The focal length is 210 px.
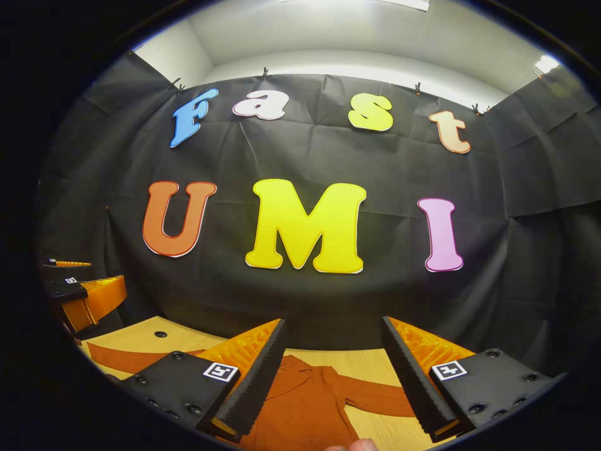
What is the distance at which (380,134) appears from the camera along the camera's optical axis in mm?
696

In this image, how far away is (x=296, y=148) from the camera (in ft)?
2.22

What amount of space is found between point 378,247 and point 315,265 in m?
0.20

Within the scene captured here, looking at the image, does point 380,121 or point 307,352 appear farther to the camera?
point 380,121

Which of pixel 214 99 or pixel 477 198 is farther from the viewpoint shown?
pixel 214 99

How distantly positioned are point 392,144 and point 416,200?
27.7cm

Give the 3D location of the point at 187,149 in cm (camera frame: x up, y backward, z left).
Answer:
(34.5, -68.4, 47.2)

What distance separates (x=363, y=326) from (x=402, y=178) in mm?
604

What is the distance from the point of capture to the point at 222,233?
619 millimetres

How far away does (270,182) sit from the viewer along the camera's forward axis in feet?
2.10

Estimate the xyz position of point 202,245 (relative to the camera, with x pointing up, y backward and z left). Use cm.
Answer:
(-7.2, -61.6, 32.7)

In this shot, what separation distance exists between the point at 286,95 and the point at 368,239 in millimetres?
786

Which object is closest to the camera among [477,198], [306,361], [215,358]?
[215,358]

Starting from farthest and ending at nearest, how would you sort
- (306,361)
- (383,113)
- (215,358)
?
(383,113)
(306,361)
(215,358)

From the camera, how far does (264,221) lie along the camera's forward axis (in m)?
0.61

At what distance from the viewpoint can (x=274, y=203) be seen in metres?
0.62

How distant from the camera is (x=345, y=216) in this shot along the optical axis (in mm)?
600

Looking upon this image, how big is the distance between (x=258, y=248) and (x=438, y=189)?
681 mm

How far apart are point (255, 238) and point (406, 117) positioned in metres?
0.86

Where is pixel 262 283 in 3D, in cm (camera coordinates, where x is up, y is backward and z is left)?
(-19.6, -58.4, 12.0)

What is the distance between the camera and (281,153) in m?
0.67

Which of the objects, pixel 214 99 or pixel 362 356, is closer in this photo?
pixel 362 356

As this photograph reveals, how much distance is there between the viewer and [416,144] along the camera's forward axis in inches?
26.83
